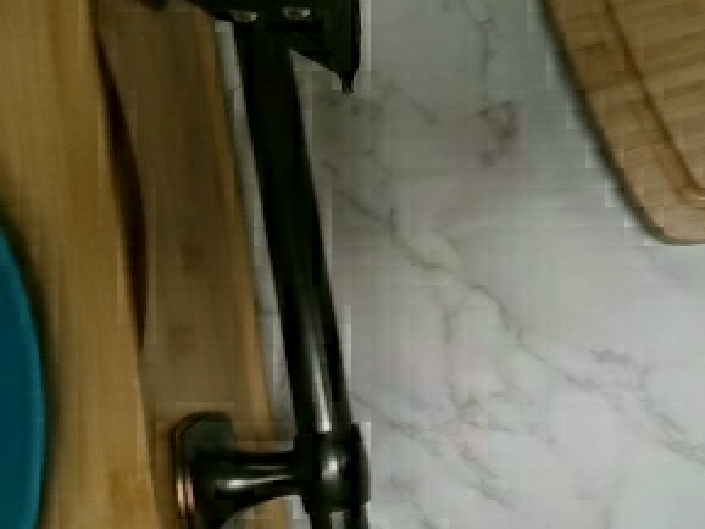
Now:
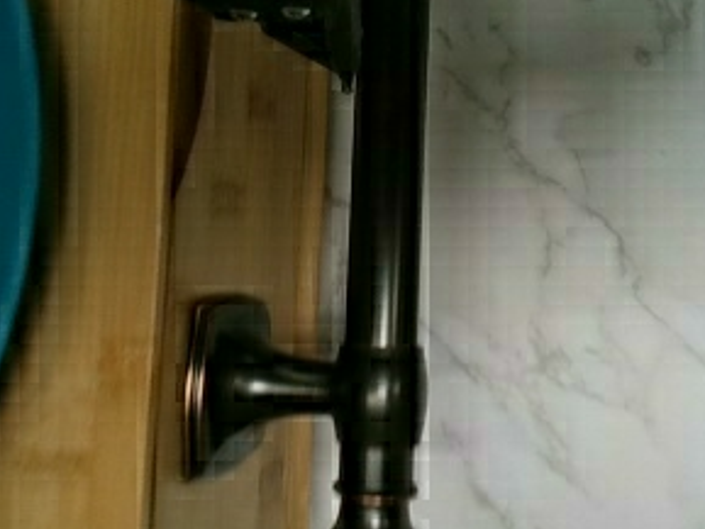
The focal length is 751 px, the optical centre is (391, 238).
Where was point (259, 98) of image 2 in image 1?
[193, 253]
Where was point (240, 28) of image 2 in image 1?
[169, 205]
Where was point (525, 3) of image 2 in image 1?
[390, 130]
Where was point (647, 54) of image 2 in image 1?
[490, 158]
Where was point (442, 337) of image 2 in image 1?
[378, 408]
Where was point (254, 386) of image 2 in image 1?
[232, 484]
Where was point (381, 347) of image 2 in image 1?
[326, 431]
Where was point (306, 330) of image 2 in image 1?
[263, 426]
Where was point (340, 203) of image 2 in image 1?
[269, 313]
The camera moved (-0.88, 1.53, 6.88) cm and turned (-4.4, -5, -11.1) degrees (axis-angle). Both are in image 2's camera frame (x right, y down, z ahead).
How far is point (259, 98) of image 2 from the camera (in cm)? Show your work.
Same point in image 1: (193, 253)
Lens distortion: small
With the camera's turn undone = (193, 253) rotated by (4.4, 5, 11.1) degrees = (267, 164)
Parallax in y = 164 − 98 = 66 px
Pixels from centre = 164 − 238 = -74 px
Depth = (focal length × move down − pixels from centre × move ahead) / parallax = (751 × 1.53 − (-74) × 6.88) / 66 = (1149.03 − (-509.12)) / 66 = 1658.15 / 66 = 25.1 cm
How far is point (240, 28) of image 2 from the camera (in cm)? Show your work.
Same point in image 1: (169, 205)
Lens distortion: small
With the camera's turn undone = (169, 205) rotated by (4.4, 5, 11.1) degrees = (253, 113)
Parallax in y = 113 − 28 = 85 px
Pixels from centre = 113 − 238 = -125 px
Depth = (focal length × move down − pixels from centre × move ahead) / parallax = (751 × 1.53 − (-125) × 6.88) / 85 = (1149.03 − (-860)) / 85 = 2009.03 / 85 = 23.6 cm
